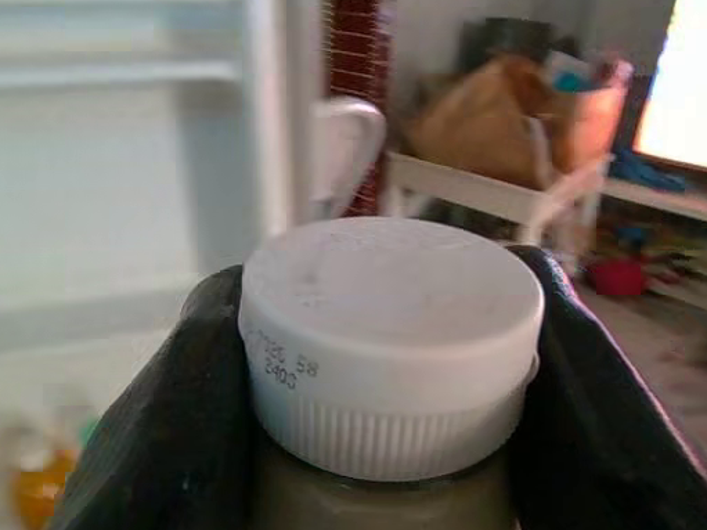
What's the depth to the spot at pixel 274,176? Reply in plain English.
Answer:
The z-distance from the camera to the spot at pixel 274,176 is 383 mm.
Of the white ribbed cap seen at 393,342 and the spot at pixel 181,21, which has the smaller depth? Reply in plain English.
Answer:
For the white ribbed cap seen at 393,342 versus the spot at pixel 181,21, closer to the camera is the white ribbed cap seen at 393,342.
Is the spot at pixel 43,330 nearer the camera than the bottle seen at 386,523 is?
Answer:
no
